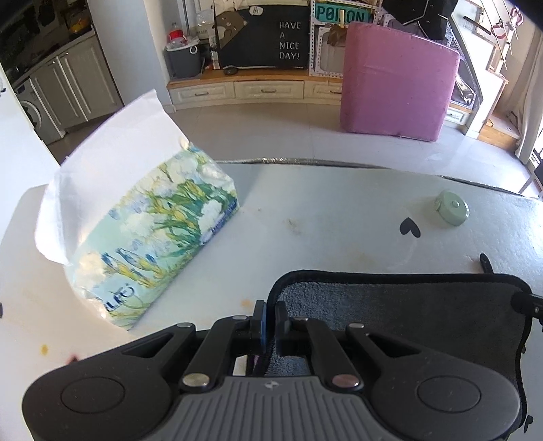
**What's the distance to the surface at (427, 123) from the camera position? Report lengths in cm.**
131

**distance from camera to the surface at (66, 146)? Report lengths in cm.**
162

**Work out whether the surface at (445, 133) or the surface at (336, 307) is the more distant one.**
surface at (445, 133)

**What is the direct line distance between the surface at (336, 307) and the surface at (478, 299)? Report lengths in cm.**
17

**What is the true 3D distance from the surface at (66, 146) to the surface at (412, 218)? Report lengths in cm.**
262

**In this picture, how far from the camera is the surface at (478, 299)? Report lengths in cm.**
20

